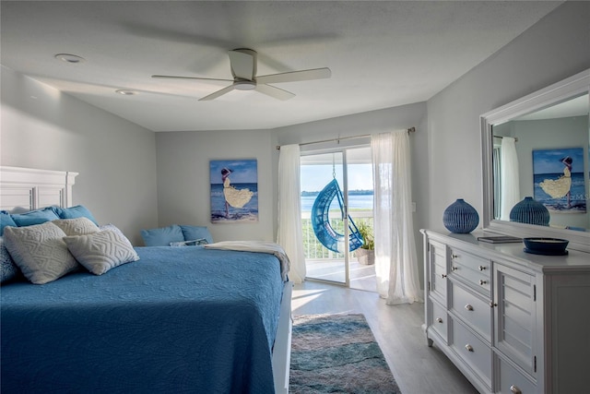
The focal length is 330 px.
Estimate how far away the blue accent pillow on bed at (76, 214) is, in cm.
272.1
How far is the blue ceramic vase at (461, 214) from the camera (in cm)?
249.2
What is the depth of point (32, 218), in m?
2.35
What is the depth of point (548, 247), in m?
1.65
